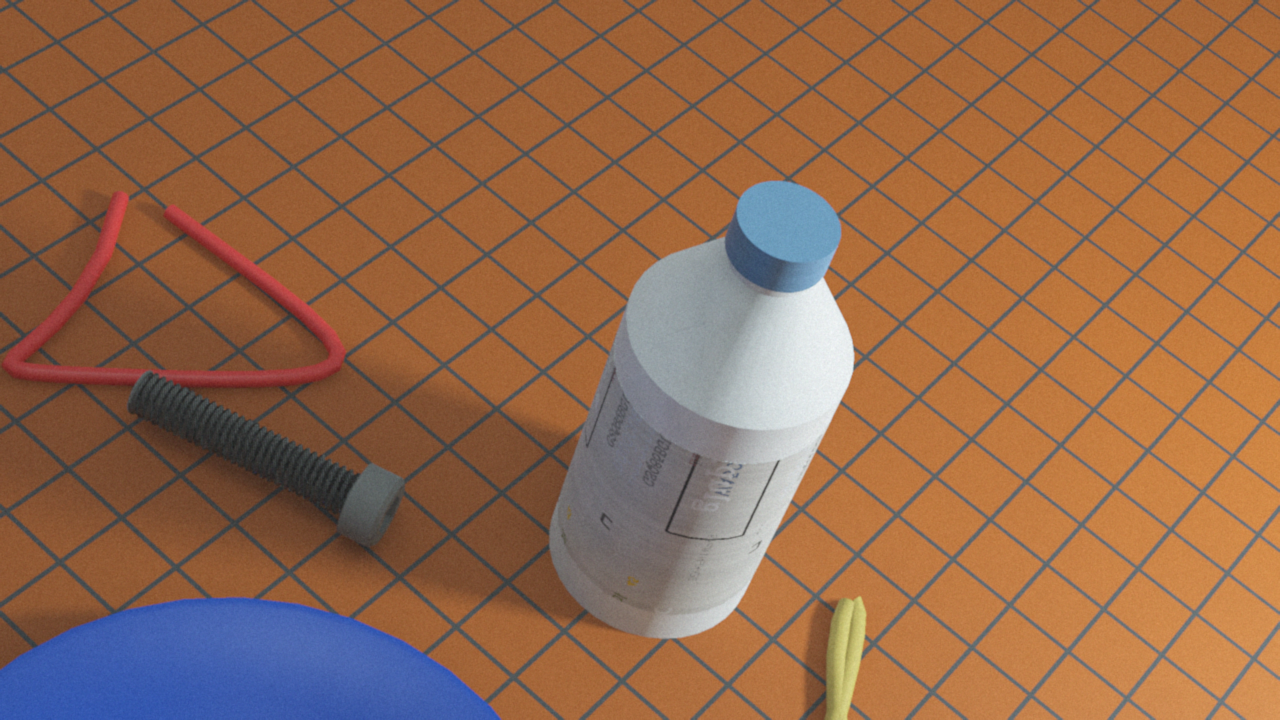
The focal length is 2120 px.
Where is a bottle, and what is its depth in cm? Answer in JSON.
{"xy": [705, 419], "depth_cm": 60.2}
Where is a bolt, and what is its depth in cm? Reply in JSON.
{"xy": [273, 457], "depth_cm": 67.8}
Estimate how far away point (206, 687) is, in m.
0.630
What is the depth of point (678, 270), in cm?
61.2
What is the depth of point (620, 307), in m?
0.775
